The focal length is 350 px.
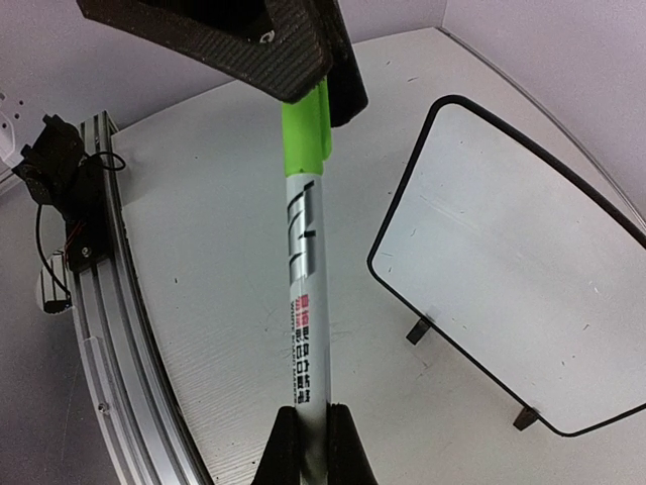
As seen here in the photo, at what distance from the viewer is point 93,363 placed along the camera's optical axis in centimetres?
32.7

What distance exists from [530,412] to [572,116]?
52.7cm

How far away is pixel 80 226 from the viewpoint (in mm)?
401

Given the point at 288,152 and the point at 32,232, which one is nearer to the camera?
the point at 288,152

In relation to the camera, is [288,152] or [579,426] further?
[579,426]

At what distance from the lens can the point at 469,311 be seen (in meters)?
0.29

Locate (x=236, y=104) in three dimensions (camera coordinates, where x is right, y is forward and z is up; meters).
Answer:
(-0.130, 0.531, 0.227)

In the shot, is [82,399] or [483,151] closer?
[483,151]

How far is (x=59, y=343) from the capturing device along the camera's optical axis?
1.118ft

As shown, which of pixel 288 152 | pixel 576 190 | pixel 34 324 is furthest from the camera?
pixel 34 324

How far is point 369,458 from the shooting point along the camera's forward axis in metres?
0.29

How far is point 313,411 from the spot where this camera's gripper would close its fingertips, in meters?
0.01

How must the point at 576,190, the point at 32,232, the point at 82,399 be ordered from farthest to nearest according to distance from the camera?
the point at 32,232 > the point at 82,399 > the point at 576,190

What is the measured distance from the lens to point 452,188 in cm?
24.0

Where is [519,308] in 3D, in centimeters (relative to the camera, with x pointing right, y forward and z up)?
(16.6, 24.8, -5.4)

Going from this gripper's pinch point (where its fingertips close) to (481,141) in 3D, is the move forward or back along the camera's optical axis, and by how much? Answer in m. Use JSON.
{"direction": "forward", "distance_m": 0.111}

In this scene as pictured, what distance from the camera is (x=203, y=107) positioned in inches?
20.96

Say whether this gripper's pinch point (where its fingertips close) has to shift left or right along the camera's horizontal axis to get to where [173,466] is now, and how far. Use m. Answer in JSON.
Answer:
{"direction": "left", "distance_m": 0.145}

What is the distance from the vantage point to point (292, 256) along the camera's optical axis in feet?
0.29

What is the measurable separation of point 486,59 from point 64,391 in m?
0.92

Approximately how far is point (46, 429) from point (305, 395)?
0.42 metres

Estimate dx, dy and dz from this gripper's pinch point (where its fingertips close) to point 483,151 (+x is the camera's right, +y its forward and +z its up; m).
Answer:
(0.109, 0.113, 0.112)

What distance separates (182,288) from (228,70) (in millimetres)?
347

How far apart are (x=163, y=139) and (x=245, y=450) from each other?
1.492 ft

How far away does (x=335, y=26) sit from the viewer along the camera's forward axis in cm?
10.2

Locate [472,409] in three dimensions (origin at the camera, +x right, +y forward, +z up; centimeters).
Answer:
(16.3, 30.7, -17.2)

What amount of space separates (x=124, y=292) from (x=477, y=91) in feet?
2.10
